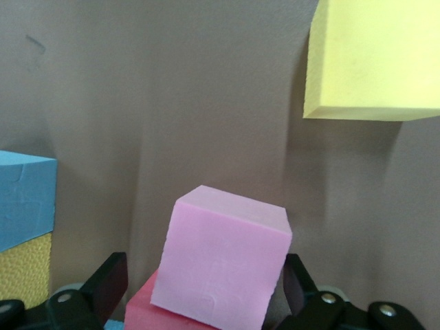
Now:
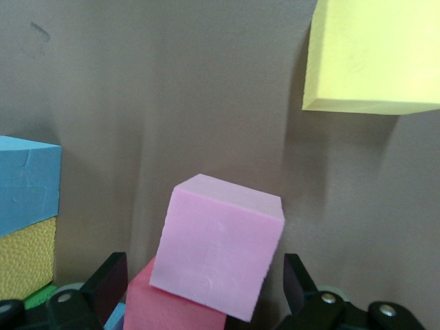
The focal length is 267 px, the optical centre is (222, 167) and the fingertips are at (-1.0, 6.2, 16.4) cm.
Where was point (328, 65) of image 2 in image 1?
[330, 72]
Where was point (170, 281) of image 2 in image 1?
[173, 300]
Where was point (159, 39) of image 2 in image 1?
[156, 49]
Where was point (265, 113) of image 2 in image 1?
[266, 122]
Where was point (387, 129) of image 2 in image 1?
[391, 136]
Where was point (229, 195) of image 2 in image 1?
[232, 208]
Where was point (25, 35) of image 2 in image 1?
[20, 48]
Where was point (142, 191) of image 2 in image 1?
[141, 204]
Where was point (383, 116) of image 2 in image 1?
[387, 123]
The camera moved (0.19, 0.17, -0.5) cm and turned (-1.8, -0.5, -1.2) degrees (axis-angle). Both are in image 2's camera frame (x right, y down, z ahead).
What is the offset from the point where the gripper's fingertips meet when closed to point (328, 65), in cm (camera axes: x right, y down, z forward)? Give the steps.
In image 1: (330, 72)
Lens distortion: small
Without the rotation = (330, 72) rotated by (1.8, 0.5, 1.2) degrees = (336, 64)
Disparity in x = 336 − 328 = 8 px, too small to triangulate
Estimated depth ≈ 12.0 cm
Right of the camera = (x − centre x) × depth ÷ focal length = (328 − 222) × 12.0 ÷ 267 = 4.8 cm
Down from the camera = (y − centre y) × depth ÷ focal length = (65 − 167) × 12.0 ÷ 267 = -4.6 cm
Offset = (right, down, depth) − fingertips = (4.8, -4.6, 12.0) − (-1.0, 6.2, 16.4) = (5.8, -10.8, -4.4) cm
Between the fingers? no
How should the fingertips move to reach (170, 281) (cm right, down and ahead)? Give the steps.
In image 1: (173, 300)
Lens distortion: small
Without the rotation = (173, 300) rotated by (1.8, 0.5, 1.2) degrees = (173, 288)
Disparity in y = 288 − 281 = 7 px, too small to triangulate
Estimated depth ≈ 14.5 cm
Right of the camera = (x − centre x) × depth ÷ focal length = (170 − 222) × 14.5 ÷ 267 = -2.8 cm
Down from the camera = (y − centre y) × depth ÷ focal length = (281 − 167) × 14.5 ÷ 267 = 6.2 cm
Offset = (right, down, depth) − fingertips = (-2.8, 6.2, 14.5) − (-1.0, 6.2, 16.4) = (-1.8, 0.0, -1.9) cm
Between the fingers? yes
